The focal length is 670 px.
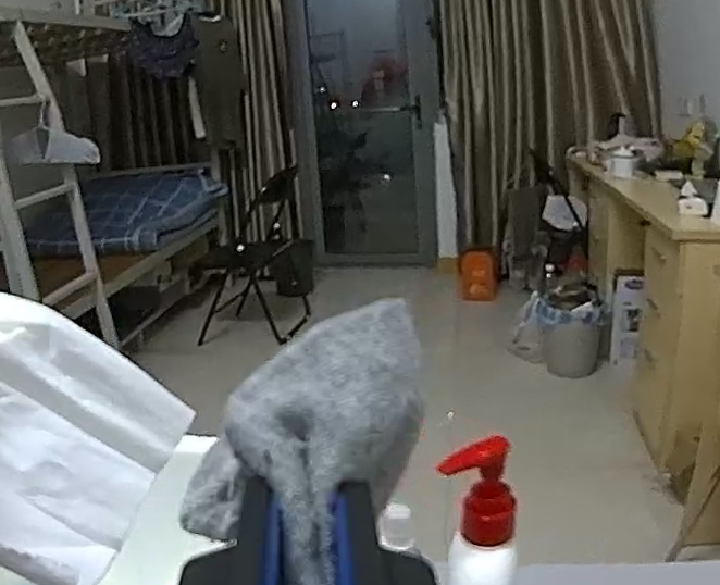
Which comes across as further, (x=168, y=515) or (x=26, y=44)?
(x=26, y=44)

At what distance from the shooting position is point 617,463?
1.924 metres

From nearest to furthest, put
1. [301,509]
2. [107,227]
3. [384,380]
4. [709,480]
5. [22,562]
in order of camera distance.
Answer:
[301,509]
[384,380]
[22,562]
[709,480]
[107,227]

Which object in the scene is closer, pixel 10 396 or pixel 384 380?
pixel 384 380

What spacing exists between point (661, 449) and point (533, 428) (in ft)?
1.550

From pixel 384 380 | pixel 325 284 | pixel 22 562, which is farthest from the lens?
pixel 325 284

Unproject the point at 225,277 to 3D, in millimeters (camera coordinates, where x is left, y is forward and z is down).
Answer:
(678, 3335, -76)

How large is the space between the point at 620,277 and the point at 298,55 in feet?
7.696

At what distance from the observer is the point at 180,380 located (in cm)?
266.8

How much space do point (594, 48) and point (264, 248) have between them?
2137mm

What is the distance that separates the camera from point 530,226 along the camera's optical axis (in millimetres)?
3315

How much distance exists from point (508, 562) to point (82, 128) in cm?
404.2

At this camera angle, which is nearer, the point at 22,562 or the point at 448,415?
the point at 22,562

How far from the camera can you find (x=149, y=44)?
2.727 metres

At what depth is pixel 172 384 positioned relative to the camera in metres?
2.620

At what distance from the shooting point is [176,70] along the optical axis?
9.347 ft

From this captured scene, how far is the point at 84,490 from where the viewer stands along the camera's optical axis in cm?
20.2

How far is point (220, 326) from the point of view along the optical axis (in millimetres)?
3247

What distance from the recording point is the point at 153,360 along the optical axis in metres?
2.875

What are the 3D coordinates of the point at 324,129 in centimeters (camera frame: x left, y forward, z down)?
(20.5, 396.8, -98.7)

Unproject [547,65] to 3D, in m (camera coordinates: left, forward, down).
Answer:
(-1.054, 3.464, -1.261)

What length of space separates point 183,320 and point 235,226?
2.634 ft

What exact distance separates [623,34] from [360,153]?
172.7cm
